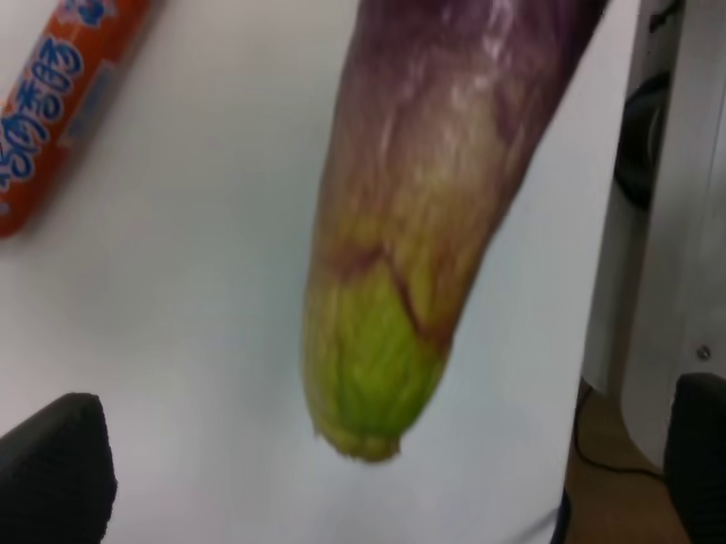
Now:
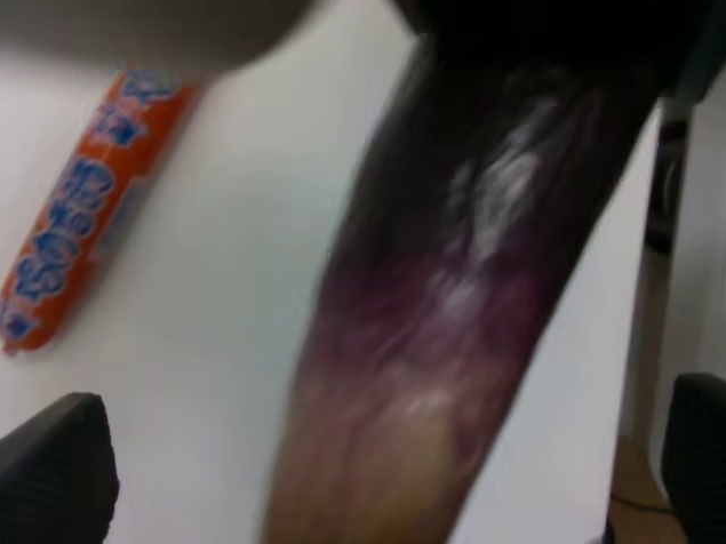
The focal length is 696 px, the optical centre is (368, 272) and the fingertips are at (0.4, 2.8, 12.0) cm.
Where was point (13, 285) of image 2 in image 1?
out of view
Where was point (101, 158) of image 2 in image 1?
[69, 38]
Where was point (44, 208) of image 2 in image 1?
[12, 90]
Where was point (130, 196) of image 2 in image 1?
[101, 81]
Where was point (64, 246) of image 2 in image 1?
[32, 129]
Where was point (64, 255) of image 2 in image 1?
[32, 139]
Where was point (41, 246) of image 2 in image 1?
[8, 128]
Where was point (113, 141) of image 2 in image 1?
[82, 20]
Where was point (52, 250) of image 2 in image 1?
[19, 134]
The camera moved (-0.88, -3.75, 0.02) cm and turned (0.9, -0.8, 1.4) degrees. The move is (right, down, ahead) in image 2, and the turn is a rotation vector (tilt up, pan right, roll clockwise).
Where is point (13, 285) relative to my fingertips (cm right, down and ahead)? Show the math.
Match in image 1: out of view, so can't triangulate
Depth by eye ≈ 27.6 cm
Right of the camera ≈ -13.9 cm
Down from the camera ≈ 0.5 cm
Offset = (right, down, depth) - fingertips = (-13.9, 0.5, 27.6) - (0.4, 2.8, 12.0) = (-14.3, -2.3, 15.6) cm
Between the fingers? no
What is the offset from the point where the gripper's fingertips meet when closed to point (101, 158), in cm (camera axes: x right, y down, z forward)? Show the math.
Match in image 1: (69, 38)
Lens distortion: small
Corrected for the turn = (69, 38) rotated by (-0.9, 0.8, -1.4) degrees = (76, 59)
Shift in y = 59 - 158 = -99 px
Pixels from centre = 59 - 272 = -213 px
Depth = (focal length · move down - pixels from centre · move ahead) / shift = (696 · (-3.75) - (-213) · 0.02) / (-99) = (-2610 - (-4.26)) / (-99) = -2605.74 / (-99) = 26.3 cm
Right of the camera = (x - centre x) · depth / focal length = (101 - 368) · 26.3 / 696 = -10.1 cm
Down from the camera = (y - centre y) · depth / focal length = (158 - 272) · 26.3 / 696 = -4.3 cm
Offset = (right, down, depth) - fingertips = (-10.1, -4.3, 26.3) - (0.4, 2.8, 12.0) = (-10.5, -7.1, 14.3) cm
Between the fingers? no
